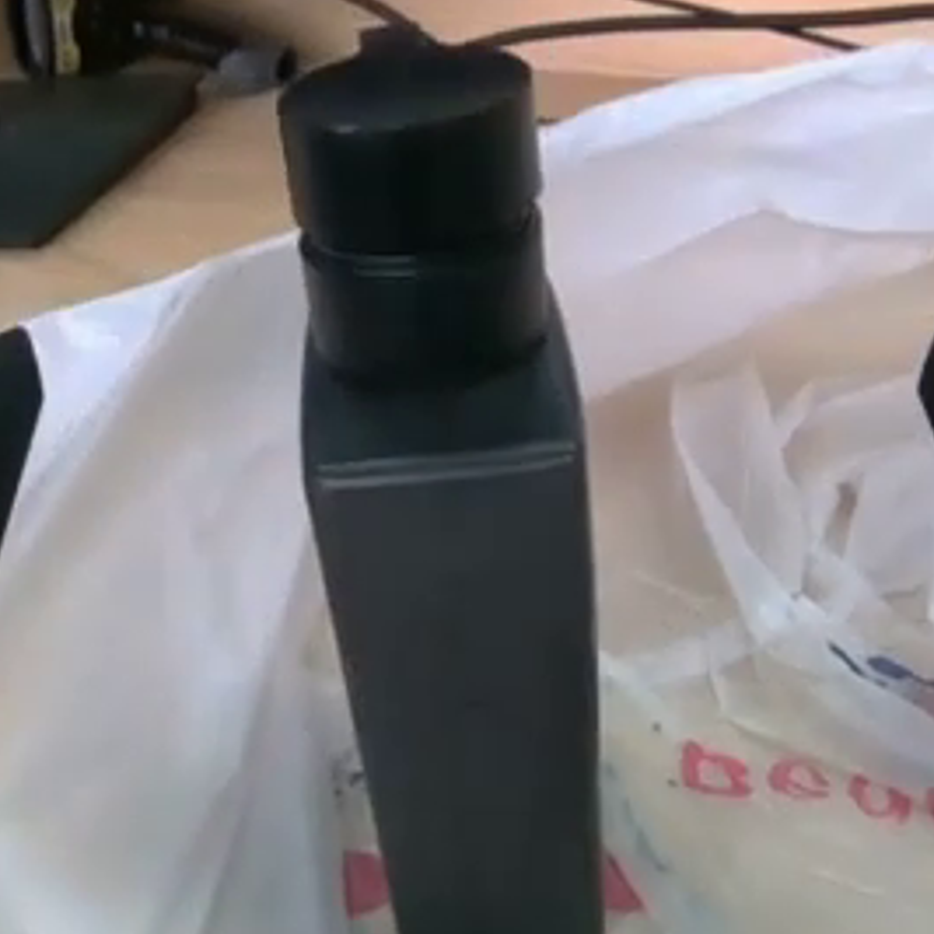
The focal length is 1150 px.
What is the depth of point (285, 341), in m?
0.232
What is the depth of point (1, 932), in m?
0.167
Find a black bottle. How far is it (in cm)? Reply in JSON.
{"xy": [446, 442], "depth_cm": 13.2}
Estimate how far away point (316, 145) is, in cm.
12.6
